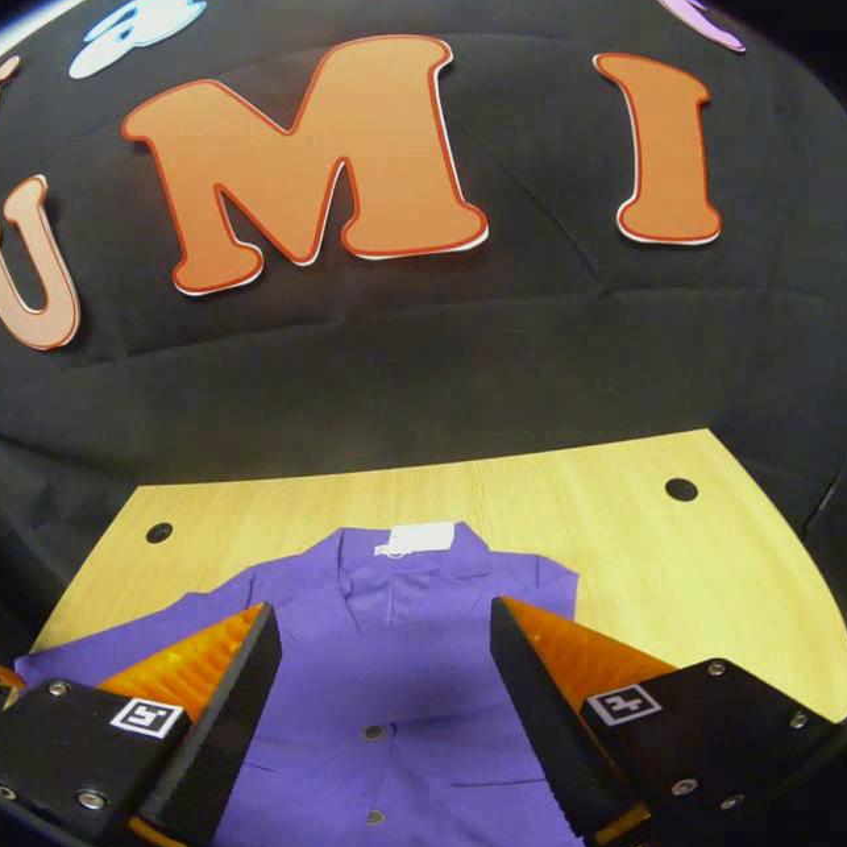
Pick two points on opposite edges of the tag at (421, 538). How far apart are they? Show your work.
True size: about 8.9 cm
Opposite edges: (386, 542), (453, 535)
Size in the image = sqrt((453 - 386)^2 + (542 - 535)^2) = 67 px
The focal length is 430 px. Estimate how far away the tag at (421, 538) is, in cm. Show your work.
Distance from the camera = focal length * true size / size in the image = 430 * 8.9 / 67 = 57.1 cm
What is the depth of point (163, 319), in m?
0.491
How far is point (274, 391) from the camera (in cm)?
57.9
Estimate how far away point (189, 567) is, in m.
0.567
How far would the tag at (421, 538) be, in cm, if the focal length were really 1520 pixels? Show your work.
Distance from the camera = focal length * true size / size in the image = 1520 * 8.9 / 67 = 201.9 cm
